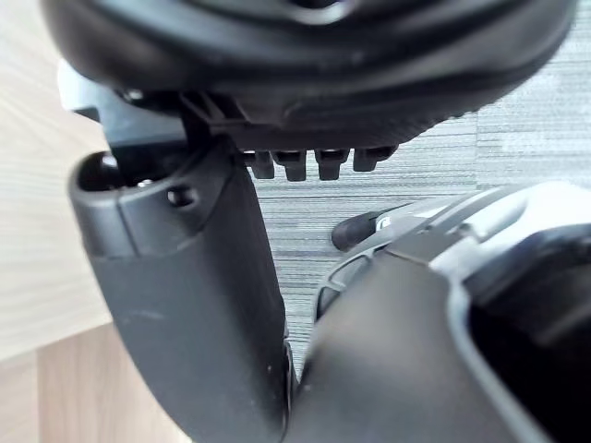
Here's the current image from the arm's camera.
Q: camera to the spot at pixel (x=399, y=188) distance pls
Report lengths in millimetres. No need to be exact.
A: 584 mm
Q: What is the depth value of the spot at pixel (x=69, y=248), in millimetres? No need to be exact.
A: 343 mm
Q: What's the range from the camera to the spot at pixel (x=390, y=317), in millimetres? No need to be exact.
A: 80 mm
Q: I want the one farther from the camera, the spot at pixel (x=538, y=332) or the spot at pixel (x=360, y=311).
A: the spot at pixel (x=360, y=311)
